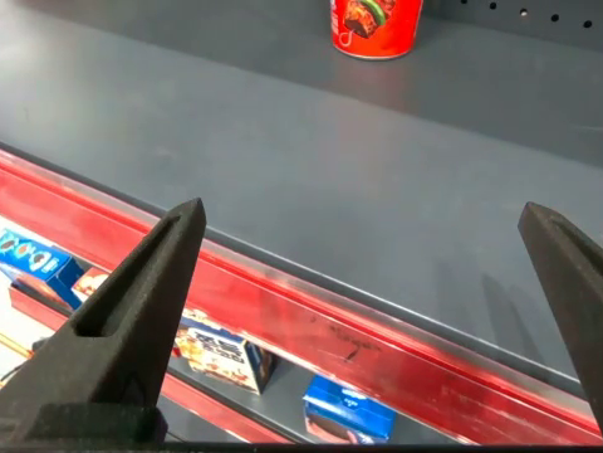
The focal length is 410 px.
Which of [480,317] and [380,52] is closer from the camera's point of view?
[480,317]

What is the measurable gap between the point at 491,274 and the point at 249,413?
0.417 meters

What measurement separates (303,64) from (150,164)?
0.130 m

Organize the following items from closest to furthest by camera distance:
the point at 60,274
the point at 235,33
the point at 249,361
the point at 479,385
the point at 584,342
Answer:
the point at 584,342 < the point at 479,385 < the point at 235,33 < the point at 249,361 < the point at 60,274

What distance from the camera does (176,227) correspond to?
0.347ft

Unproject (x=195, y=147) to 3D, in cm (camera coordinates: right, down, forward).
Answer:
(-6.3, -4.7, 25.2)

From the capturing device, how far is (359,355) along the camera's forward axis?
0.196 meters

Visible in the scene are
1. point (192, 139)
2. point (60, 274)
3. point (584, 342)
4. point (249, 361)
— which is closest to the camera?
point (584, 342)

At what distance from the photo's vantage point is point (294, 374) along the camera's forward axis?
1.706 feet

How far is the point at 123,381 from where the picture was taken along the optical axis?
75 millimetres

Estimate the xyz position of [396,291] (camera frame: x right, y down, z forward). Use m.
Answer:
(0.043, 0.029, 0.182)

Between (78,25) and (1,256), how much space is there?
0.357 metres

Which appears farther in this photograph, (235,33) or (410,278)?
(235,33)

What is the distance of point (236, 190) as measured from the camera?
22.9 centimetres

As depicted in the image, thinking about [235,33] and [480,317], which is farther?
[235,33]

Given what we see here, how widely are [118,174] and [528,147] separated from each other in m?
0.238

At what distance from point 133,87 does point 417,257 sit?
229 millimetres

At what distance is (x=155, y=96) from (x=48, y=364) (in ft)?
0.818

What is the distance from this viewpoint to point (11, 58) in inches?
13.06

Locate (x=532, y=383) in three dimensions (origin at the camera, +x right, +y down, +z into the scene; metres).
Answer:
(0.091, 0.062, 0.154)

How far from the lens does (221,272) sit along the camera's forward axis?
0.709ft

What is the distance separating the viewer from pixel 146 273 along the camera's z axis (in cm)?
9.2

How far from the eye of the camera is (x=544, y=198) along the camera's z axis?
8.11 inches
